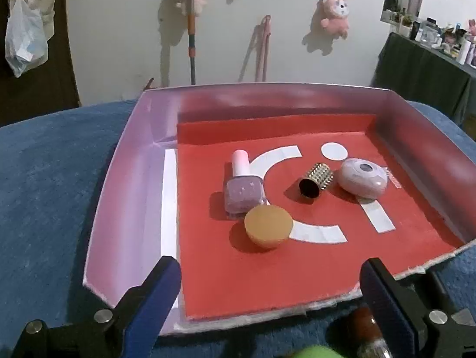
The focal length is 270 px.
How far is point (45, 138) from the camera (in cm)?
28.9
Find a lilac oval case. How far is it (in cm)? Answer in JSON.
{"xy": [361, 177], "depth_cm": 24.9}
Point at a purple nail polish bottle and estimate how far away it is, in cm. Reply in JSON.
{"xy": [243, 190], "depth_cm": 22.7}
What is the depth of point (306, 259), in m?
0.203
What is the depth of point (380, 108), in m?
0.334
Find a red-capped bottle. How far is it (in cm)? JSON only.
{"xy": [371, 342], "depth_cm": 13.6}
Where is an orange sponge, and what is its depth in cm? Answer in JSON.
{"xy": [268, 225], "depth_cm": 20.4}
